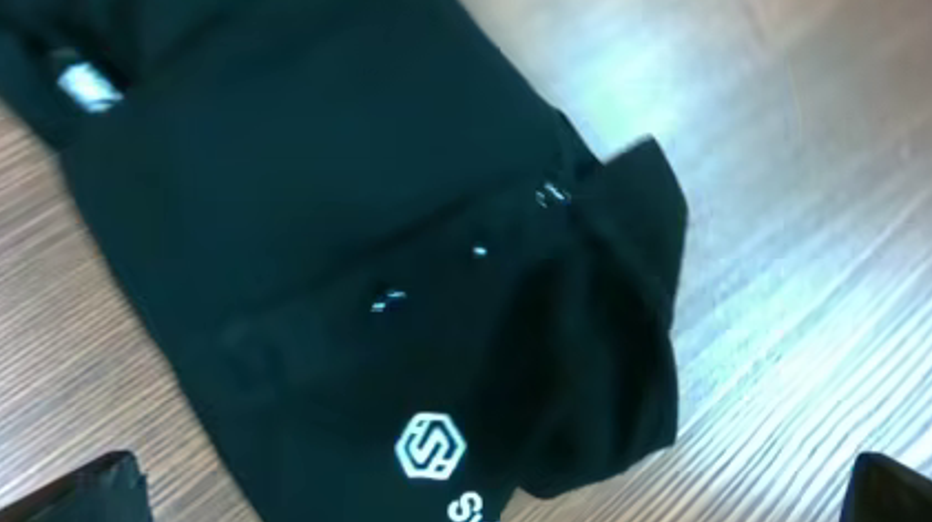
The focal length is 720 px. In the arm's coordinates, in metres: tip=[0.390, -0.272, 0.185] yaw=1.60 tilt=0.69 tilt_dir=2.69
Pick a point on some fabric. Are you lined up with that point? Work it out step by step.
Fabric: at (395, 268)
Spot straight below the gripper: (339, 398)
Gap right in the image: about 0.015 m
Gap up in the image: about 0.042 m
Image right, in the arm's axes = (cos(yaw), sin(yaw)) = (cos(1.60), sin(1.60)) = (-0.029, 1.000)
Image up, in the arm's axes = (-sin(yaw), cos(yaw)) = (-1.000, -0.029)
Move = gap right * image right + gap up * image up = 0.015 * (-0.029, 1.000) + 0.042 * (-1.000, -0.029) = (-0.042, 0.014) m
Goal = tip + move = (0.390, -0.272) + (-0.042, 0.014) = (0.348, -0.258) m
Length of the move = sqrt((-0.042)^2 + 0.014^2) = 0.044 m
Lined up (within 0.02 m)? 0.044 >= 0.02, so no
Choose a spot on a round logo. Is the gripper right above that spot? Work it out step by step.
Round logo: at (428, 450)
Spot straight below the gripper: (339, 398)
Gap right in the image: about 0.030 m
Gap up in the image: about -0.017 m
Image right, in the arm's axes = (cos(yaw), sin(yaw)) = (cos(1.60), sin(1.60)) = (-0.029, 1.000)
Image up, in the arm's axes = (-sin(yaw), cos(yaw)) = (-1.000, -0.029)
Move = gap right * image right + gap up * image up = 0.030 * (-0.029, 1.000) + (-0.017) * (-1.000, -0.029) = (0.016, 0.030) m
Goal = tip + move = (0.390, -0.272) + (0.016, 0.030) = (0.406, -0.242) m
Length of the move = sqrt(0.016^2 + 0.030^2) = 0.034 m
Lined up (within 0.02 m)? 0.034 >= 0.02, so no
